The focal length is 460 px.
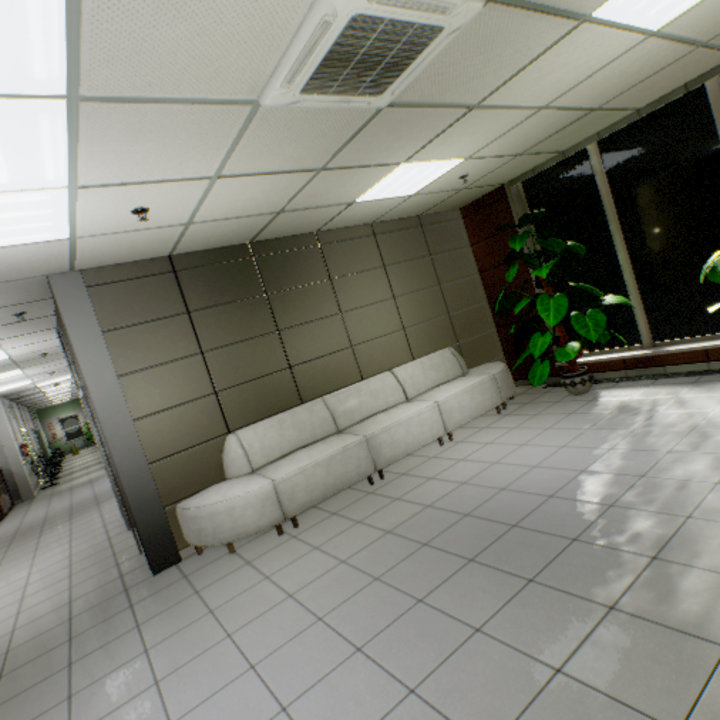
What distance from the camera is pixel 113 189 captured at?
3.28 m

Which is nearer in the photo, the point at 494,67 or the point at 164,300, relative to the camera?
the point at 494,67

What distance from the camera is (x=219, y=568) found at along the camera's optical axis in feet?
14.6

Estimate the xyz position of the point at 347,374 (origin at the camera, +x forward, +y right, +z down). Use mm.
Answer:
(6373, -170, 207)

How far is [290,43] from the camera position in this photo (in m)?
2.33

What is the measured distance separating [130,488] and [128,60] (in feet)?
13.3

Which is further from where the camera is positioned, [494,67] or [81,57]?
[494,67]

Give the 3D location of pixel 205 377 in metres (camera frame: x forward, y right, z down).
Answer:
(5.34, -1.81, 0.21)

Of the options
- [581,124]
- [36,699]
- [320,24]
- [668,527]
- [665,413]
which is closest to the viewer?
[320,24]

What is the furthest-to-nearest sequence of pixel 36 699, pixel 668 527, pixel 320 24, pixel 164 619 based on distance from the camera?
pixel 164 619
pixel 36 699
pixel 668 527
pixel 320 24

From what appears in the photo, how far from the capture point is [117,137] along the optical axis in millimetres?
2655

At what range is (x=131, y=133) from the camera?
2.66 m

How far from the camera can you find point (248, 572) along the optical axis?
13.6ft

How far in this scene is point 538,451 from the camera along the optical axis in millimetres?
4800

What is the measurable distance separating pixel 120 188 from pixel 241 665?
3.34m

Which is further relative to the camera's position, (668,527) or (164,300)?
(164,300)

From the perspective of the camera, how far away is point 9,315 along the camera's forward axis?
5.61 m

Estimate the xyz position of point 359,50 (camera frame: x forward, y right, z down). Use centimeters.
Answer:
(247, 0, -169)

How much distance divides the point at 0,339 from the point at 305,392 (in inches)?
185

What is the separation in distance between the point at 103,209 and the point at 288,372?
2909 mm

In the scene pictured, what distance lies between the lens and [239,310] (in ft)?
18.5

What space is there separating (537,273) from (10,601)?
24.6 ft

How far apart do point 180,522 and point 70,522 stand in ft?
17.5
